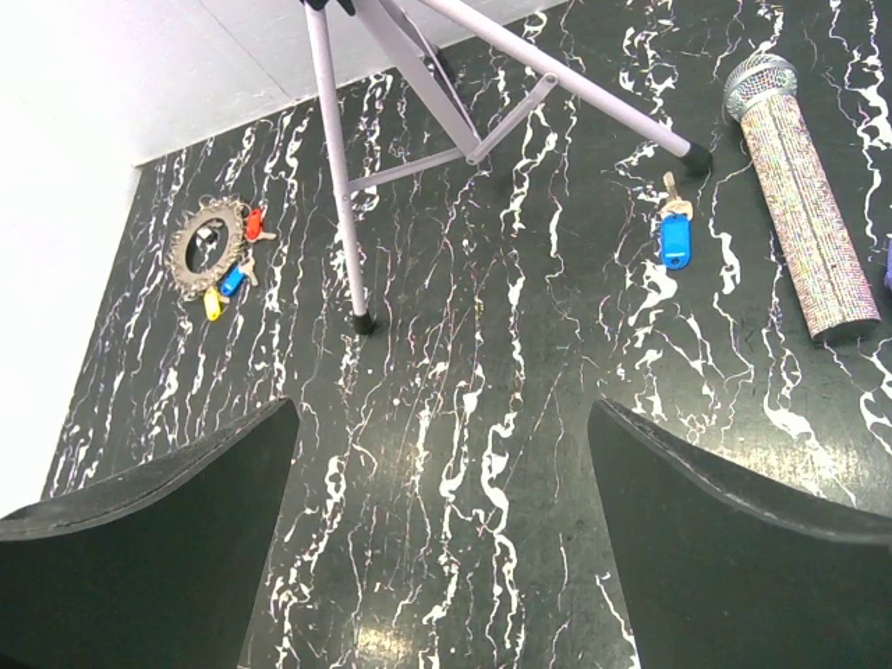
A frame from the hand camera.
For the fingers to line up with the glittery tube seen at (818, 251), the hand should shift 25.0 centimeters to the right.
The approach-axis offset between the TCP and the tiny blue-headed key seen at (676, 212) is 29.4 centimeters.
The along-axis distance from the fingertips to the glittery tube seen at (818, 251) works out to 19.8 centimeters.
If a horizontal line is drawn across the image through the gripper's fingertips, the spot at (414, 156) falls above it.
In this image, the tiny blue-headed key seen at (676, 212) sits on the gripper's right.
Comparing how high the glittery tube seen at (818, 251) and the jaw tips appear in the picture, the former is higher.
